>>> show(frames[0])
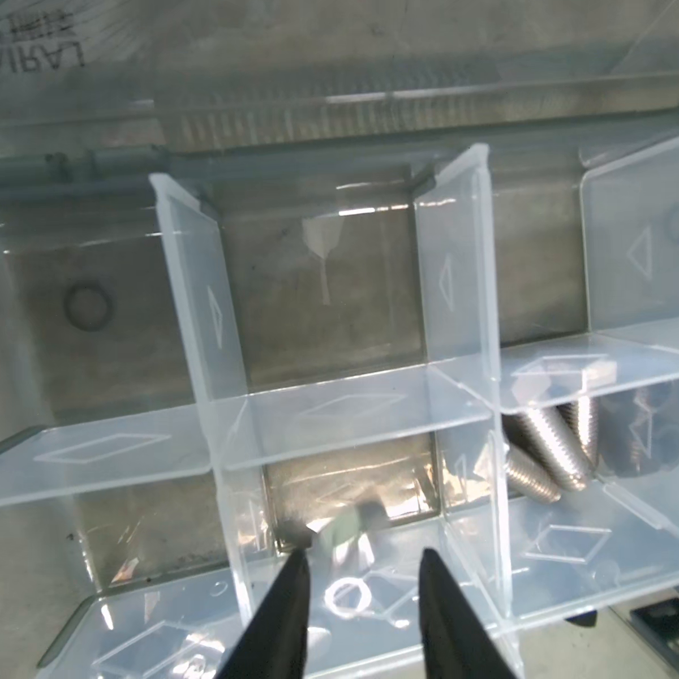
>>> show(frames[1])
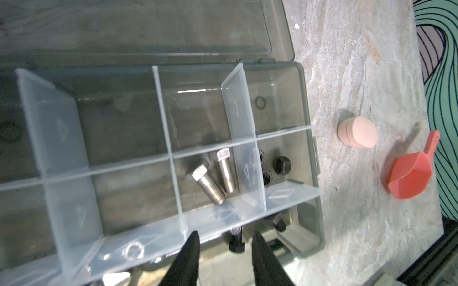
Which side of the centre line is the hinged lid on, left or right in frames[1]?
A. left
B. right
A
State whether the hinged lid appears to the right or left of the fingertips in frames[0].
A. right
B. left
A
